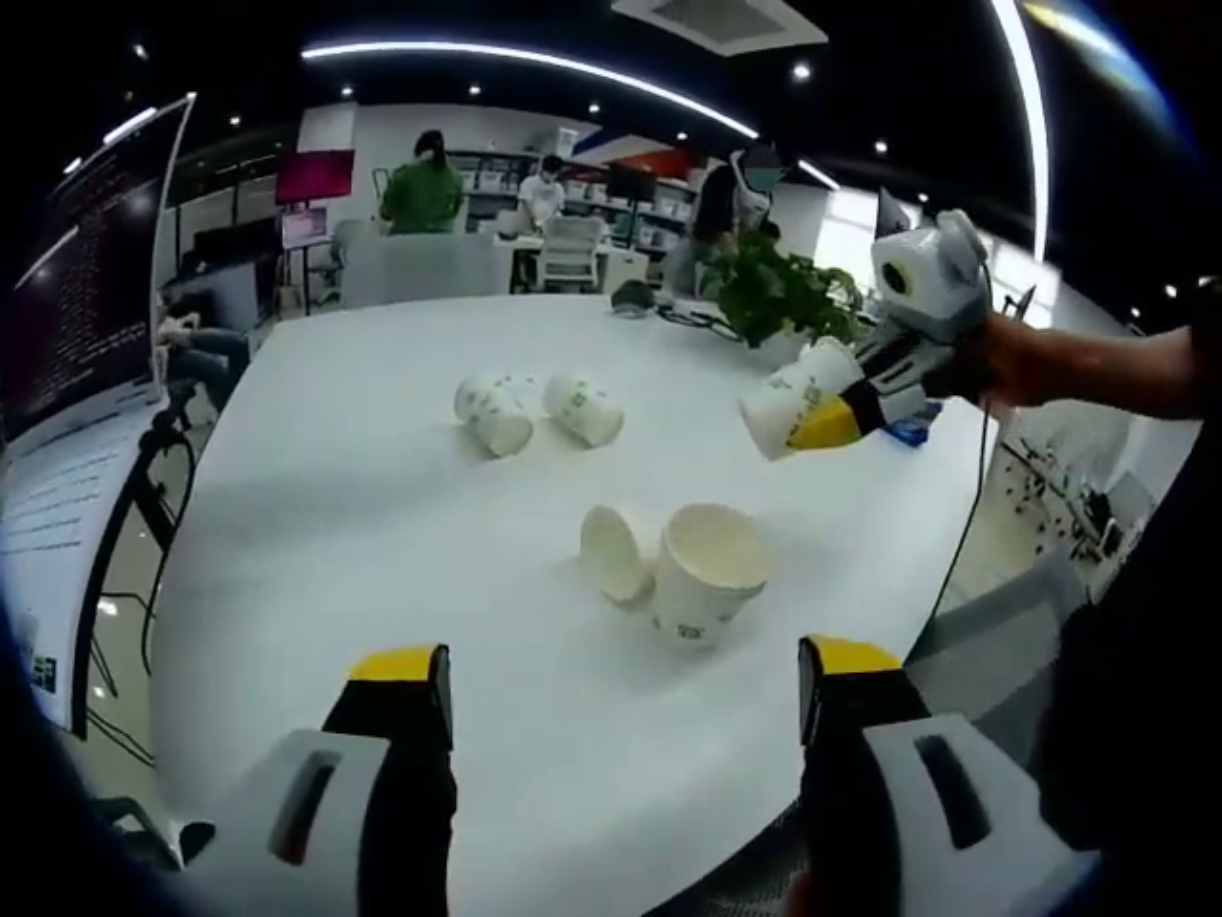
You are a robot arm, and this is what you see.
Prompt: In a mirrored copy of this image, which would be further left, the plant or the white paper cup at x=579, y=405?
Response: the plant

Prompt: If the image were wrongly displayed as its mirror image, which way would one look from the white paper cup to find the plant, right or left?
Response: left

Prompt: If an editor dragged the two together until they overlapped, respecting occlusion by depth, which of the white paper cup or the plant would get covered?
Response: the plant

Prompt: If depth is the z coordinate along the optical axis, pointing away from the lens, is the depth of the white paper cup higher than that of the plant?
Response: no

